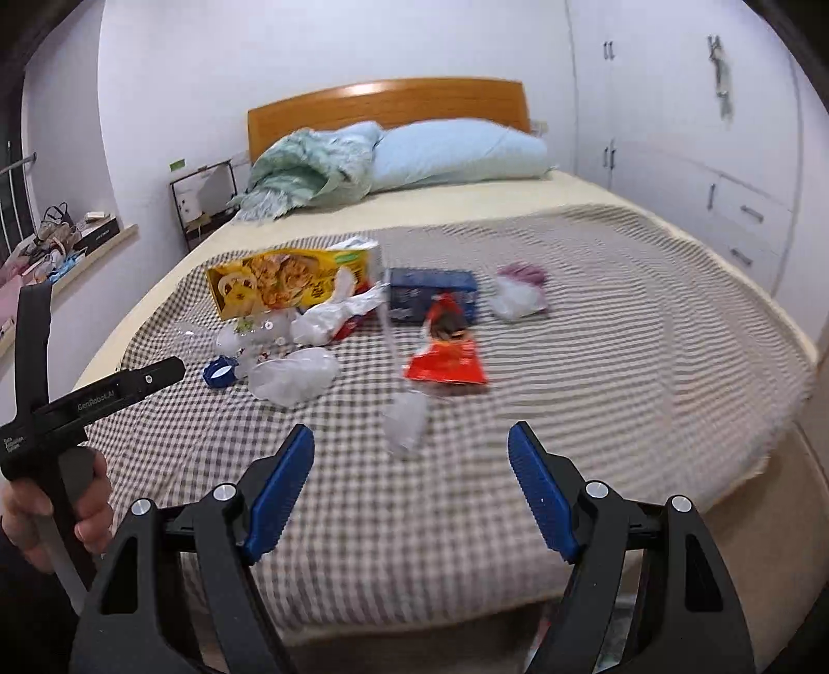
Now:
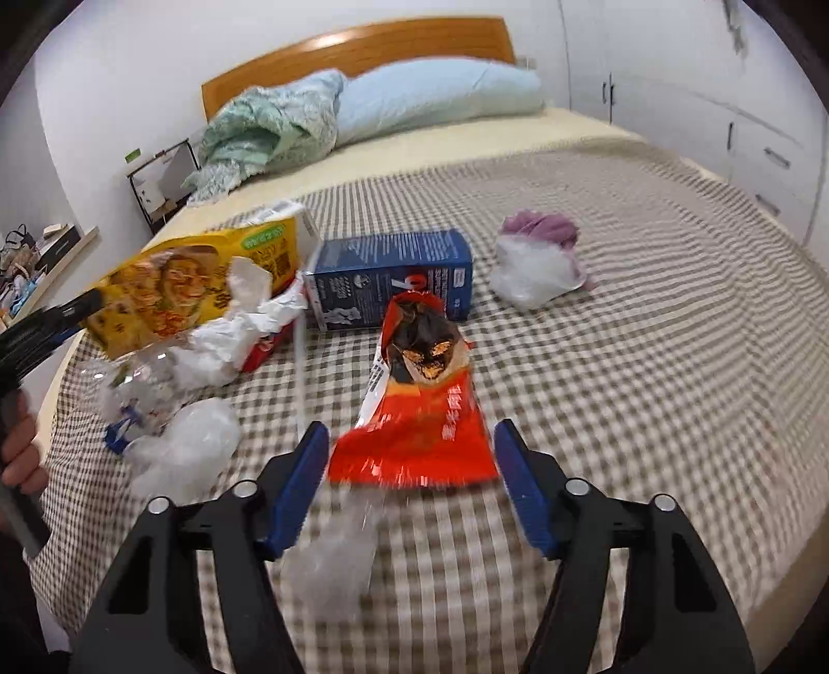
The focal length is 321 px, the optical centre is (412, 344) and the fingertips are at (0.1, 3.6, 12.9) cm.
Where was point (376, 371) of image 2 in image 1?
[422, 340]
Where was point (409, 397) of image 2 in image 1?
[444, 345]
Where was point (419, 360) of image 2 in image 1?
[448, 334]
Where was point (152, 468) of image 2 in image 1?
[275, 379]
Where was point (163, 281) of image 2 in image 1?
[281, 272]
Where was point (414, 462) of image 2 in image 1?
[446, 372]
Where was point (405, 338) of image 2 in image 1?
[440, 325]
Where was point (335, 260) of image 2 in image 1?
[400, 279]
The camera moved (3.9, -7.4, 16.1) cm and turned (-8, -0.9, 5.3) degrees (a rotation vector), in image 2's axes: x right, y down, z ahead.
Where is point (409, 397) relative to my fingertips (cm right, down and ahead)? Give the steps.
Same point in image 1: (444, 345)
Lens distortion: small
With the camera's turn undone = (444, 345) rotated by (8, 0.9, -5.3) degrees = (447, 297)
Shift in y = 297 - 397 = -100 px
Pixels from centre = 297 - 344 = -47 px
Depth = (focal length × move down - pixels from centre × move ahead) / shift = (321 × (-7.4) - (-47) × 16.1) / (-100) = (-2375.4 - (-756.7)) / (-100) = -1618.7 / (-100) = 16.2 cm
Right of the camera = (x - centre x) × depth / focal length = (409 - 412) × 16.2 / 321 = -0.2 cm
Down from the camera = (y - centre y) × depth / focal length = (397 - 344) × 16.2 / 321 = 2.7 cm
From the fingertips = (right, down, depth) - fingertips = (-0.2, 2.7, 16.2) - (0.1, 3.6, 12.9) = (-0.3, -0.9, 3.3) cm
Between the fingers? no
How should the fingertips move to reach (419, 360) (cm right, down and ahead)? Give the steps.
Same point in image 1: (448, 334)
Lens distortion: small
With the camera's turn undone = (448, 334) rotated by (8, 0.9, -5.3) degrees = (451, 285)
Shift in y = 285 - 360 = -75 px
Pixels from centre = 285 - 344 = -59 px
Depth = (focal length × move down - pixels from centre × move ahead) / shift = (321 × (-7.4) - (-59) × 16.1) / (-75) = (-2375.4 - (-949.9)) / (-75) = -1425.5 / (-75) = 19.0 cm
Right of the camera = (x - centre x) × depth / focal length = (419 - 412) × 19.0 / 321 = 0.4 cm
Down from the camera = (y - centre y) × depth / focal length = (360 - 344) × 19.0 / 321 = 0.9 cm
From the fingertips = (right, down, depth) - fingertips = (0.4, 0.9, 19.0) - (0.1, 3.6, 12.9) = (0.3, -2.7, 6.1) cm
Between the fingers? no
